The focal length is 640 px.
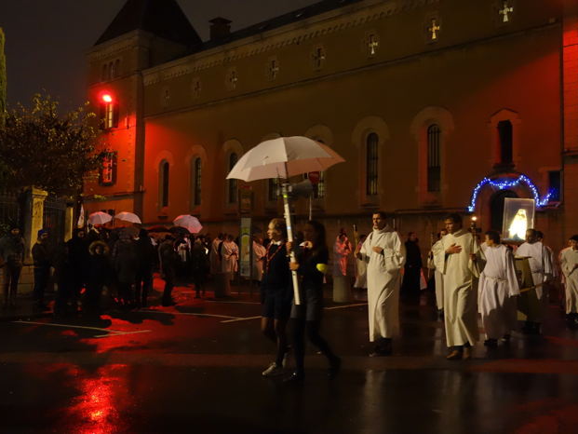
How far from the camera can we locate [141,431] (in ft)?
17.5

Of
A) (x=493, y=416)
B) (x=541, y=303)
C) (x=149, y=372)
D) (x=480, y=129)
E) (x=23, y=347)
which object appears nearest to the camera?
(x=493, y=416)

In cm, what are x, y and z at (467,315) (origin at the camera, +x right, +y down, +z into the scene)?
(238, 131, 850)

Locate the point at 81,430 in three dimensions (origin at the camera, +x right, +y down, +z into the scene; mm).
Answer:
(-1721, 1771, 5361)

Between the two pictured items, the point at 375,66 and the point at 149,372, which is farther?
the point at 375,66

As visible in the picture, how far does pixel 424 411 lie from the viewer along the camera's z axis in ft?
19.5

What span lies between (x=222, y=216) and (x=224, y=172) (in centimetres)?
228

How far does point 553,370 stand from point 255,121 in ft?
84.1

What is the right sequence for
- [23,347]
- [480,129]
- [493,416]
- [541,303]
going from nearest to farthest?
[493,416] → [23,347] → [541,303] → [480,129]

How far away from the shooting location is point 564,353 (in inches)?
360

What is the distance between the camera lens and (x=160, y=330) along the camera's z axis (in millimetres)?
11469

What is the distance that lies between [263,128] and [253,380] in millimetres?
25186

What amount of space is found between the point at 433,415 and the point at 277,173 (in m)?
3.91

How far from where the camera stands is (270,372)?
744cm

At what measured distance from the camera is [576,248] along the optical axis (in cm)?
1310

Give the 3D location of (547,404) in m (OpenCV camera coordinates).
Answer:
(2.51, 1.82, 6.16)

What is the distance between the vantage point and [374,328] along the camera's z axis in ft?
28.6

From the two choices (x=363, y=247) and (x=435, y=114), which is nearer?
(x=363, y=247)

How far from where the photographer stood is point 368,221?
26.7 m

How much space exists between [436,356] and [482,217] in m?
15.2

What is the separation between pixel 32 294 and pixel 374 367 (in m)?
11.8

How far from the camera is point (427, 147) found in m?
25.5
